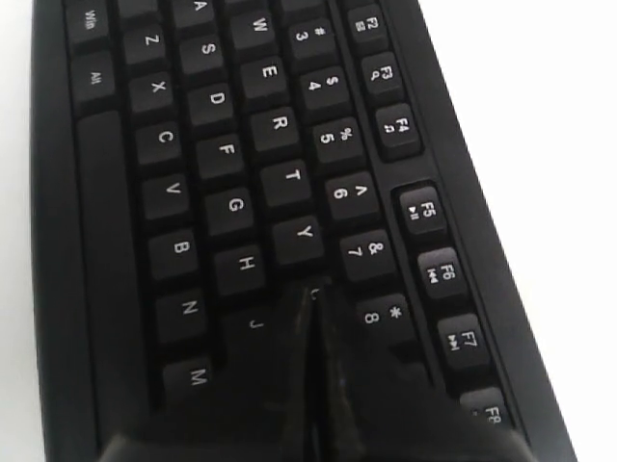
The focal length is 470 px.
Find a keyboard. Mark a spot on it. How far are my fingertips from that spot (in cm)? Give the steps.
Where the fingertips would meet: at (313, 345), depth ≈ 12.0 cm
Keyboard: at (234, 149), depth ≈ 15.4 cm
Forward = object depth - fingertip depth = 15.4 - 12.0 = 3.4 cm
Right of the fingertips ≈ -2.5 cm
Down from the fingertips ≈ -5.4 cm
Straight-line distance = sqrt(forward^2 + right^2 + down^2) = sqrt(3.4^2 + (-2.5)^2 + (-5.4)^2) = 6.9 cm
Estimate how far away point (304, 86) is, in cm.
15.7
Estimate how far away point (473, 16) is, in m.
0.18
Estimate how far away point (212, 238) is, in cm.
14.7
